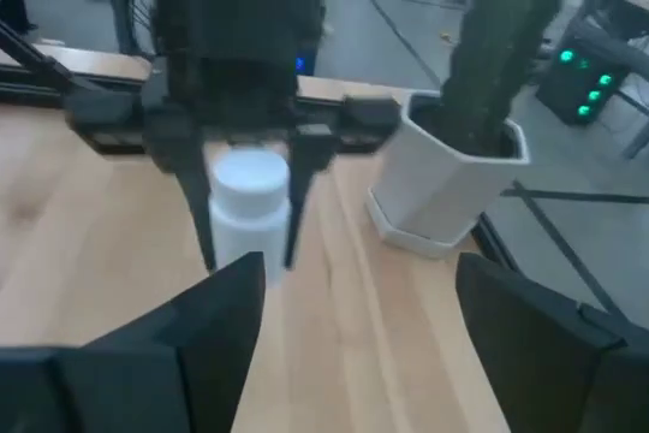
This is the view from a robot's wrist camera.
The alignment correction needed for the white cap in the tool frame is 0.046 meters to the left and 0.010 meters up.
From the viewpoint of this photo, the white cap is 0.188 meters away.
